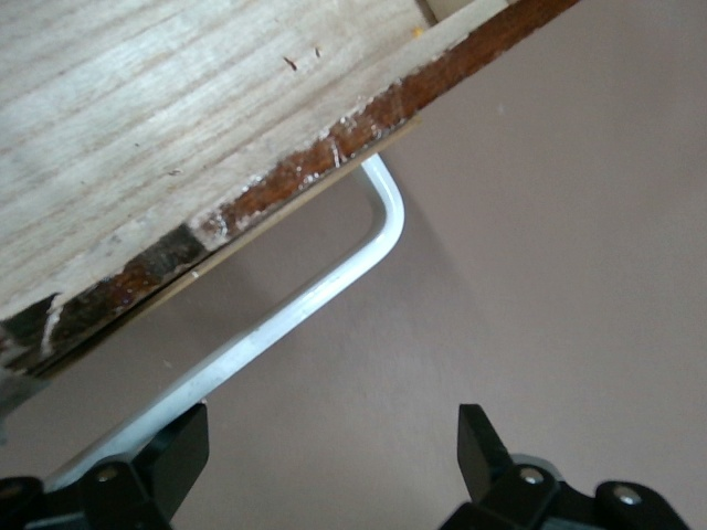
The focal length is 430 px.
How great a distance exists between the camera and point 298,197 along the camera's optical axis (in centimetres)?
10.7

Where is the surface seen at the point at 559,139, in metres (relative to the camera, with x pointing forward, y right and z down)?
(0.346, 0.165, -0.106)

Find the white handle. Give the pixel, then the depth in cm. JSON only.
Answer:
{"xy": [331, 287], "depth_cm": 14.9}

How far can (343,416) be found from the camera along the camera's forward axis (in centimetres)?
29.6

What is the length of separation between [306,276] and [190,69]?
146mm

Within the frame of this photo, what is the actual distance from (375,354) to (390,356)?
0.01m

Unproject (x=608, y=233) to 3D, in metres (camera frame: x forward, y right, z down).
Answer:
(0.360, 0.213, -0.031)

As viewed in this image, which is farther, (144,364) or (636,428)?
(636,428)

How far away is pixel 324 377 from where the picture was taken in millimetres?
292

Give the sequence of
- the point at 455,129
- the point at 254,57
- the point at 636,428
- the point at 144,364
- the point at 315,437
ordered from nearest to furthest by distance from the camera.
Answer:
the point at 254,57
the point at 144,364
the point at 315,437
the point at 455,129
the point at 636,428

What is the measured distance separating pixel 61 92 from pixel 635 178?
0.41 metres

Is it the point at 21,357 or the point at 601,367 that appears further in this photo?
the point at 601,367

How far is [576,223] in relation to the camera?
0.35 meters

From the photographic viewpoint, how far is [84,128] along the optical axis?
170 mm

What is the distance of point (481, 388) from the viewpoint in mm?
326

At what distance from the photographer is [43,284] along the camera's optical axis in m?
0.10

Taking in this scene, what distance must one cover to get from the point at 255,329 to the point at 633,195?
364 mm

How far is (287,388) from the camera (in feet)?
0.94
